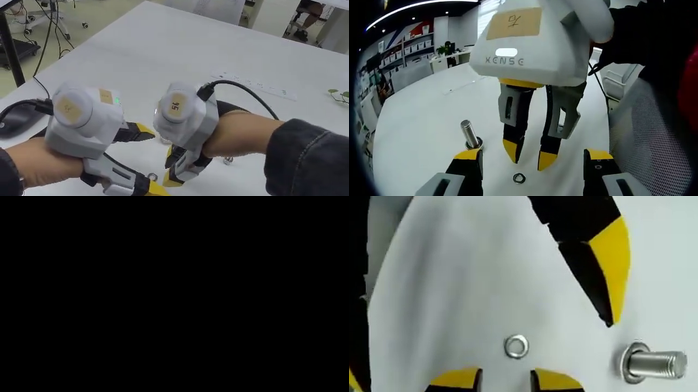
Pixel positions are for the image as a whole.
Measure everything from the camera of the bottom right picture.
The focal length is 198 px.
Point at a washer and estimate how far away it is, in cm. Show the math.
Pixel: (516, 347)
Edge pixels: (504, 347), (529, 347)
Size in pixels = 529 − 504 = 25 px
Physical size ≈ 1.9 cm
Distance from the camera = focal length × physical size ÷ size in pixels = 198 × 1.9 ÷ 25 = 15.0 cm
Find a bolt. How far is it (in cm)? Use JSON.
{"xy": [649, 365], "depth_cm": 9.8}
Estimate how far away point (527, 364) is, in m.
0.141
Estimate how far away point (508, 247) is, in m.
0.169
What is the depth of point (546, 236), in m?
0.172
